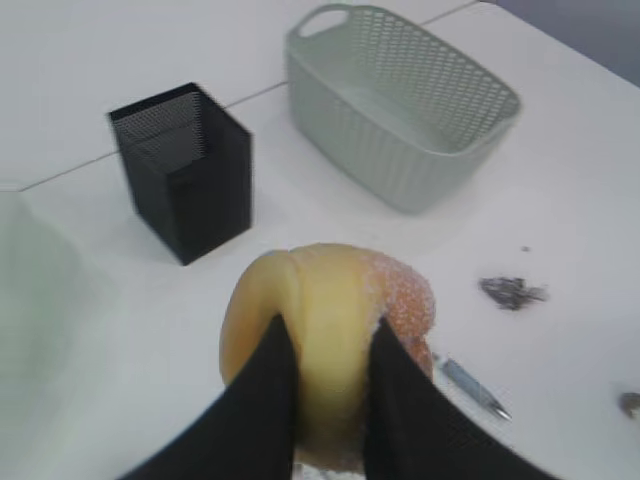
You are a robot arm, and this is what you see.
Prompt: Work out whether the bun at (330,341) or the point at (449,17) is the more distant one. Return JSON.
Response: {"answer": "point at (449,17)"}

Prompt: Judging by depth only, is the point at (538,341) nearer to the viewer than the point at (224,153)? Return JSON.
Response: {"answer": false}

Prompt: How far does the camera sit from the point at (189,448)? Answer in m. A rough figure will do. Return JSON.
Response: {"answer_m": 0.07}

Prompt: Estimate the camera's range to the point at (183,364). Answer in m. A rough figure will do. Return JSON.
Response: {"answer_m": 0.35}

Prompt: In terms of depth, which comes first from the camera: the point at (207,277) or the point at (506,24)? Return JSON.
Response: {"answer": "point at (207,277)"}

